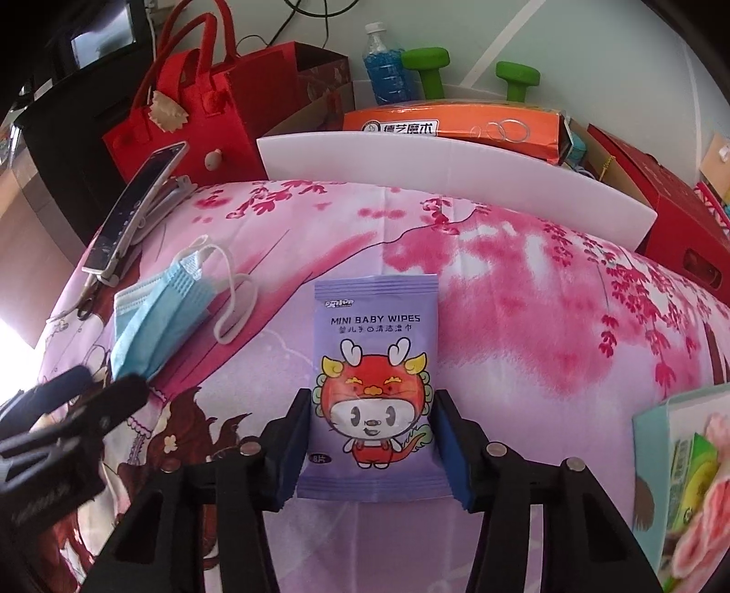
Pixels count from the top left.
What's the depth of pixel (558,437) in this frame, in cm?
10.6
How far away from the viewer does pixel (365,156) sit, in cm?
21.7
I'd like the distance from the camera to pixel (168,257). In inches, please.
7.3
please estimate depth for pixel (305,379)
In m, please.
0.129
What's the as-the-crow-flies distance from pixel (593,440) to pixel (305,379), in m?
0.153
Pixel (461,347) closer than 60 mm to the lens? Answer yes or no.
no
